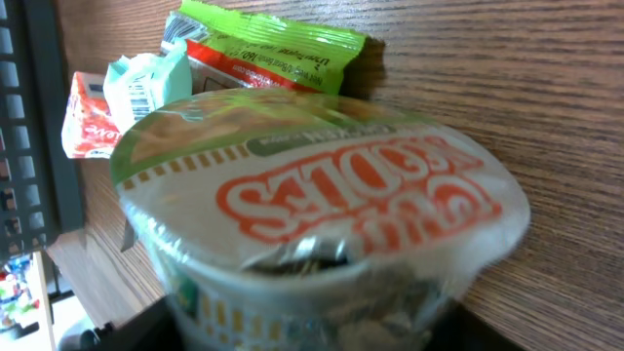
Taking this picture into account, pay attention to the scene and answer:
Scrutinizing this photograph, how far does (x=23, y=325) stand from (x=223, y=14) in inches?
92.17

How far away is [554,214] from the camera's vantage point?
9.2 centimetres

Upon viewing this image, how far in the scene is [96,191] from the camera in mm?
384

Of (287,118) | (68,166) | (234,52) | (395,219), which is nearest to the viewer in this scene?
(395,219)

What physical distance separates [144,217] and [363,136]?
5.8cm

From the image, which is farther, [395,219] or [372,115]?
[372,115]

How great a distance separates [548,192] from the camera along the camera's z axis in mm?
93

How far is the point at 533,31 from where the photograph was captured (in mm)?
89

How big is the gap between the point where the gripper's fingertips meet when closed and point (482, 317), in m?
0.065

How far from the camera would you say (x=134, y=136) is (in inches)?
3.19

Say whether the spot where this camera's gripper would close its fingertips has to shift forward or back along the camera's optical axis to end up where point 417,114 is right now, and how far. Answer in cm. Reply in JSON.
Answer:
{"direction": "forward", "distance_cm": 1.8}

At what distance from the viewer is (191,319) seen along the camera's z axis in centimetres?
6.1

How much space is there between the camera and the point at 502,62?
0.312 feet

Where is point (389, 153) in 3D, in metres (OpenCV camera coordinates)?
(0.021, -0.006, 0.083)

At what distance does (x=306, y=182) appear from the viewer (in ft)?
0.229

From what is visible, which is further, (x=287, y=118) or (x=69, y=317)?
(x=69, y=317)

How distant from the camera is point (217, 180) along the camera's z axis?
67 millimetres

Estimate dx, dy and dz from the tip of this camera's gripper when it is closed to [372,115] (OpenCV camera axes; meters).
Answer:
(0.021, -0.054, 0.009)

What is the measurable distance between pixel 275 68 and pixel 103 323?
529 mm

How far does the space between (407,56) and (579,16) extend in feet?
0.156

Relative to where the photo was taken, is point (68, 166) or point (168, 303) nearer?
point (168, 303)

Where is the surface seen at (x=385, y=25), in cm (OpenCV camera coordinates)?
(2.9, -5.5, 11.7)

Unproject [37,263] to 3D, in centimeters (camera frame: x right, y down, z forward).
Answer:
(-136.8, 44.9, 157.8)

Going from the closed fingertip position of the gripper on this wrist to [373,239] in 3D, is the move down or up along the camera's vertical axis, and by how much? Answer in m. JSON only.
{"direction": "up", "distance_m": 0.023}

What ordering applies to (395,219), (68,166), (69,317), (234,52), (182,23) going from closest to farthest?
(395,219) < (234,52) < (182,23) < (68,166) < (69,317)

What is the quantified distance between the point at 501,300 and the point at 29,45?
1.658 feet

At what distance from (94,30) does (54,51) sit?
124 mm
